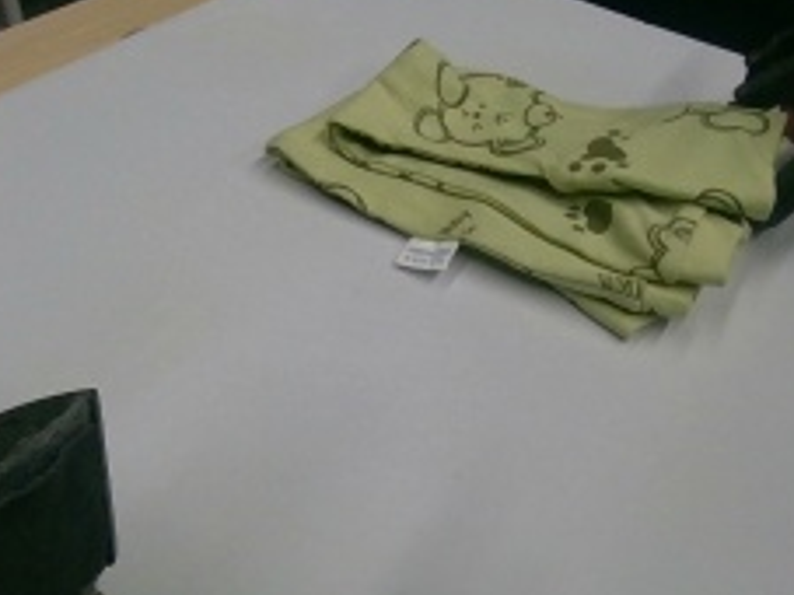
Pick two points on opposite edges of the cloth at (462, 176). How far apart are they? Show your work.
Physical size ≈ 23.9 cm
Edges: (275, 139), (748, 234)
Size in the image = √((748 - 275)² + (234 - 139)²) = 482 px
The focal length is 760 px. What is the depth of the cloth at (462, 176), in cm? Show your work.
Distance from the camera = focal length × physical size / size in the image = 760 × 23.9 / 482 = 37.7 cm
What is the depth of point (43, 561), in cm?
7.3
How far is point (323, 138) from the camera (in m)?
0.404
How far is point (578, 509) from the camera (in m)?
0.282
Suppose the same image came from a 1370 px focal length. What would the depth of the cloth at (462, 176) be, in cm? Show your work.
Distance from the camera = focal length × physical size / size in the image = 1370 × 23.9 / 482 = 67.9 cm
